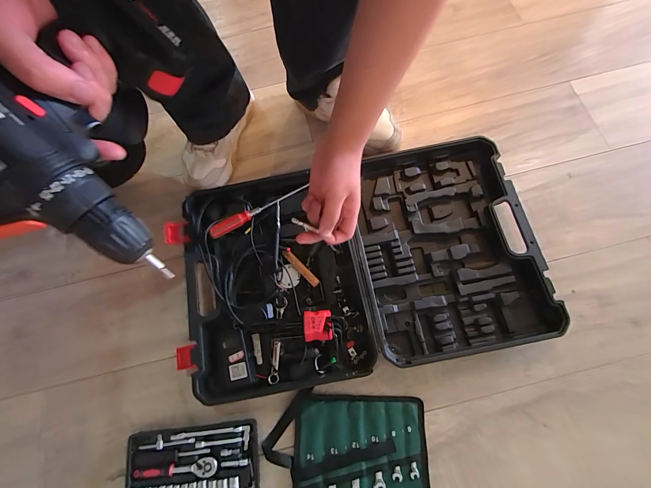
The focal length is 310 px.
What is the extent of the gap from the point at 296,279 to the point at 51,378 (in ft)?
1.638

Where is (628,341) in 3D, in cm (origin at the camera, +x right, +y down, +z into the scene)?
(58.9, 19.0, 59.8)

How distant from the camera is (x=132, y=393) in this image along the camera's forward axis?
57.9 centimetres

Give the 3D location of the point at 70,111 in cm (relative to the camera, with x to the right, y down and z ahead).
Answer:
(-19.2, -10.0, 23.2)

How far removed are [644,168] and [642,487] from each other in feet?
2.280

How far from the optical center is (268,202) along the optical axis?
66.3 cm

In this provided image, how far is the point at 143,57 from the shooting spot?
0.926 ft

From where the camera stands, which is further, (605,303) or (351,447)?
(605,303)

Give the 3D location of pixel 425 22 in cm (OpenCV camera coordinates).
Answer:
(9.9, -22.0, 30.5)

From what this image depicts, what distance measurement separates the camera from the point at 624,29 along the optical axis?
3.080 ft

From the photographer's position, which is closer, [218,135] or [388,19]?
[388,19]

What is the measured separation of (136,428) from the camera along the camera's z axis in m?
0.559

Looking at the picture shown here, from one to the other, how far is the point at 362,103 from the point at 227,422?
0.566 m

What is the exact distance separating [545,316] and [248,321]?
1.802ft

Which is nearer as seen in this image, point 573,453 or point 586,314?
point 573,453

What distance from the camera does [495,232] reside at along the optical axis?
615 millimetres

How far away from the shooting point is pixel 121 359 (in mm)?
597

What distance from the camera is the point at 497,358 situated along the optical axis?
1.902 feet

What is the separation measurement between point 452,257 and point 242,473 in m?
0.539

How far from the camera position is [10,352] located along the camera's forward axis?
602 mm

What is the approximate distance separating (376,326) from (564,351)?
1.200 ft
